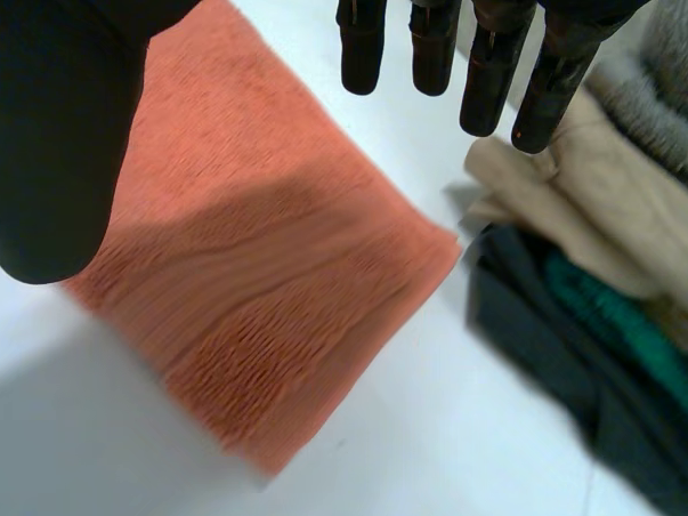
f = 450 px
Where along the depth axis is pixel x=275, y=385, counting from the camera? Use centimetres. Around 17.0 cm.
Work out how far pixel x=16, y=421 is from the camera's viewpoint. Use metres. Approximately 0.123 m.
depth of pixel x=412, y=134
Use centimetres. Somewhere near 37.2 cm.
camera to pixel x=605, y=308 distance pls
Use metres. Around 0.246 m.
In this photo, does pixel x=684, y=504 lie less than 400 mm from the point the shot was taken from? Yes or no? Yes
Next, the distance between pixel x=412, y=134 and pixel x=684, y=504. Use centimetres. The distance is about 30.2 cm.
